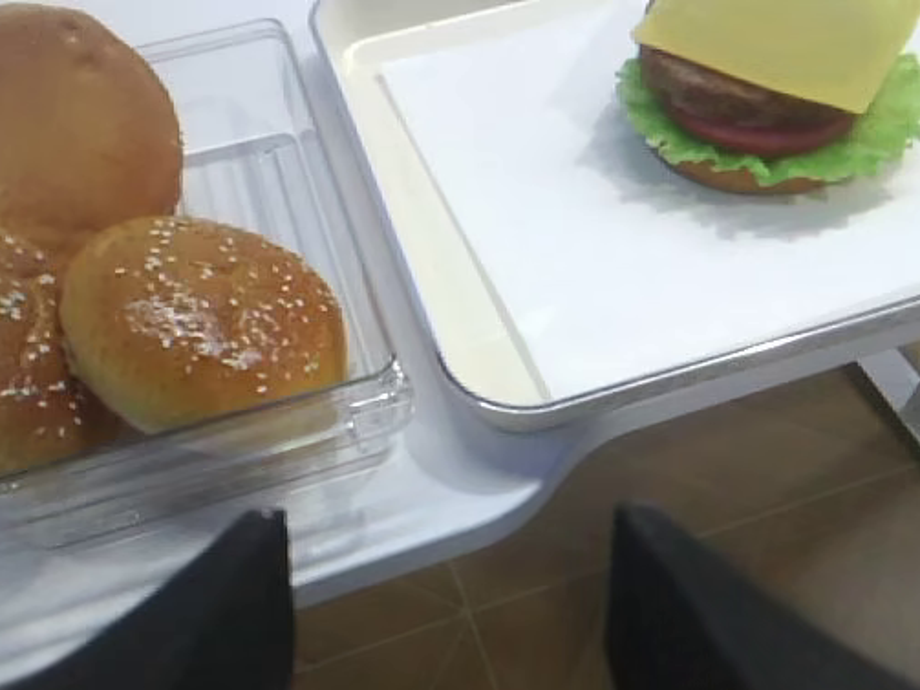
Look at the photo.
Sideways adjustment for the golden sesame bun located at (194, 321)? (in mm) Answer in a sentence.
To be in line with the golden sesame bun located at (194, 321), the fingertips should slide 73 millimetres left.
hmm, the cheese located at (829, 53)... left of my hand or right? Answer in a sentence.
Aligning the TCP with the cheese located at (829, 53) requires a shift to the right.
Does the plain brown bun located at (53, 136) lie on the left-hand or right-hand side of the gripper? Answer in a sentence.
Horizontally, the plain brown bun located at (53, 136) is offset from the gripper to the left.
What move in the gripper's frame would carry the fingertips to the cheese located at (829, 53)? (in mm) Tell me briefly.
It's 145 millimetres right, 66 millimetres up and 251 millimetres forward.
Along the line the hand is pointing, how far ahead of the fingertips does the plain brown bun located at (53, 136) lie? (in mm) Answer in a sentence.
In the gripper's forward direction, the gap from the tips to the plain brown bun located at (53, 136) measures 227 millimetres.
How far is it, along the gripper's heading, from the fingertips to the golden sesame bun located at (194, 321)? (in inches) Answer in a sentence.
Moving straight along its axis, the tool tip reaches the level of the golden sesame bun located at (194, 321) after 6.2 inches.
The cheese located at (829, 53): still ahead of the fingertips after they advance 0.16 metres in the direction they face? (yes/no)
yes
